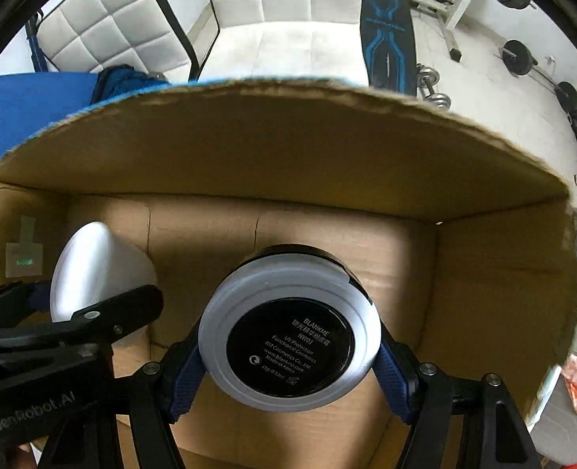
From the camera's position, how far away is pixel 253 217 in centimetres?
16.9

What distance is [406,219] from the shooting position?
158 millimetres

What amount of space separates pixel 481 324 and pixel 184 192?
203mm

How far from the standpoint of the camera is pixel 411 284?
15.8cm

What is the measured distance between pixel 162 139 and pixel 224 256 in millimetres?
108

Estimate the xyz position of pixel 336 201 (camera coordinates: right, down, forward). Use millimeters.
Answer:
(29, -20, 144)

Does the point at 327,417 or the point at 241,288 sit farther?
the point at 327,417

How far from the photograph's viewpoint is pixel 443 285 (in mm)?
133

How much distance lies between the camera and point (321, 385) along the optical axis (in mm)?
81

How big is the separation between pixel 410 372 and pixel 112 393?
0.10 metres

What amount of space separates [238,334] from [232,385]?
24 mm

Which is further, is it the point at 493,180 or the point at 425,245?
the point at 425,245

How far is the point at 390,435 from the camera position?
138mm

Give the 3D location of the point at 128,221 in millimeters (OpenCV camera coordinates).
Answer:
(-136, -13, 177)

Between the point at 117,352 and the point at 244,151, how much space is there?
0.23 meters

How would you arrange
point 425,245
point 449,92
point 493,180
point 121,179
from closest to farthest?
point 493,180 < point 121,179 < point 425,245 < point 449,92

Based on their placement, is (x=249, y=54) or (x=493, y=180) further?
(x=249, y=54)

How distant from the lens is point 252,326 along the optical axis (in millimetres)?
81

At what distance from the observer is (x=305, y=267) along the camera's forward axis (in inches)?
3.21

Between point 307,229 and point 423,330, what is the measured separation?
0.375 ft

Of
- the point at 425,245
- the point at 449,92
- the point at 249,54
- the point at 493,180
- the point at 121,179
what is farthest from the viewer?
the point at 449,92

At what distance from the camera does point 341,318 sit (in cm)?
8.1

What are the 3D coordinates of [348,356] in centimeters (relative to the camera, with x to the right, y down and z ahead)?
(2.2, 4.5, 8.1)
